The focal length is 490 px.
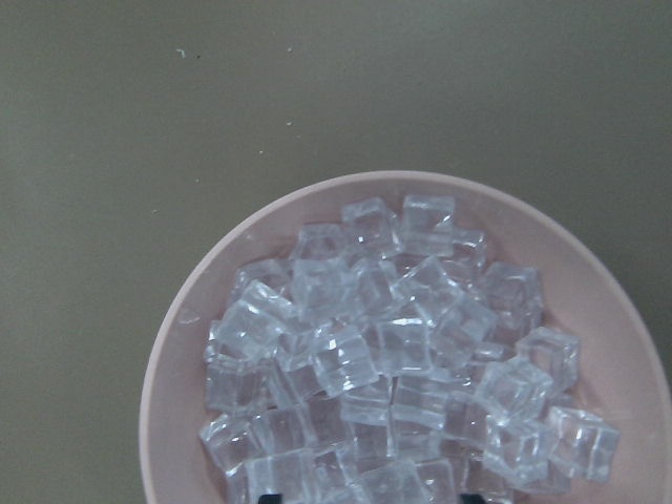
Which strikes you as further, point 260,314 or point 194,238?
point 194,238

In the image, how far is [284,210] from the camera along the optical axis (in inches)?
7.94

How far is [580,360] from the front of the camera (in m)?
0.221

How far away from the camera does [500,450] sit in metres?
0.209

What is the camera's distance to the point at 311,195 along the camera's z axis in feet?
0.652

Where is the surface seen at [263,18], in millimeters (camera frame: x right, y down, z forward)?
(-47, -152, 315)

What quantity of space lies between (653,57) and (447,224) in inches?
8.10

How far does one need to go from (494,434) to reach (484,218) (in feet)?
0.306

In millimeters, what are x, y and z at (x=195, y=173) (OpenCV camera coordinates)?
(-87, -50, 302)

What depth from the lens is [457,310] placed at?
0.717ft

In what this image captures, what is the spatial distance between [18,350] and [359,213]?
0.227 meters

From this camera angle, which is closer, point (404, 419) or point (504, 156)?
point (404, 419)

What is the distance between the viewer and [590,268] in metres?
0.189

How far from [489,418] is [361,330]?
0.067m

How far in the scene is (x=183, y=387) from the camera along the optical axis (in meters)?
0.212

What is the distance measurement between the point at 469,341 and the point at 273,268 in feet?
0.311

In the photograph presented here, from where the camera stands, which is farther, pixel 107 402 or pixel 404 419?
pixel 107 402

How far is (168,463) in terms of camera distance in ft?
0.652

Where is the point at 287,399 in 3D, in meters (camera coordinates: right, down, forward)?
(-0.023, 0.067, 0.225)

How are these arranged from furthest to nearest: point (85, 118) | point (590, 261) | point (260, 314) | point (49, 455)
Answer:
point (85, 118) > point (49, 455) > point (260, 314) > point (590, 261)

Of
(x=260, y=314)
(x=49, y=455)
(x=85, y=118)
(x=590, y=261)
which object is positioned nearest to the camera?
(x=590, y=261)

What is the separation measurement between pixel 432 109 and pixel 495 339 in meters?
0.153

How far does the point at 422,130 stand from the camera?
0.301m
